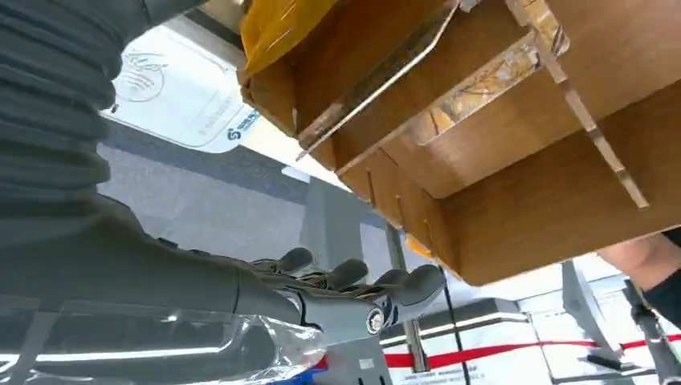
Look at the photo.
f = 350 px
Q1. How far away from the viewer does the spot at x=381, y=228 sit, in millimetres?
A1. Roughly 2330 millimetres

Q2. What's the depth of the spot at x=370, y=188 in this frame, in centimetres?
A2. Roughly 18.2 centimetres

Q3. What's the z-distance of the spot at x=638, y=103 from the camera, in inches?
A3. Roughly 6.8 inches

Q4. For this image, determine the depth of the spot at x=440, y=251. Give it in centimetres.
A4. Roughly 20.1 centimetres

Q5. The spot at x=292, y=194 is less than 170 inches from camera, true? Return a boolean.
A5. True

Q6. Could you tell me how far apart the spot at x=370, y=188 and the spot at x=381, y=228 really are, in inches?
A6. Roughly 85.6 inches

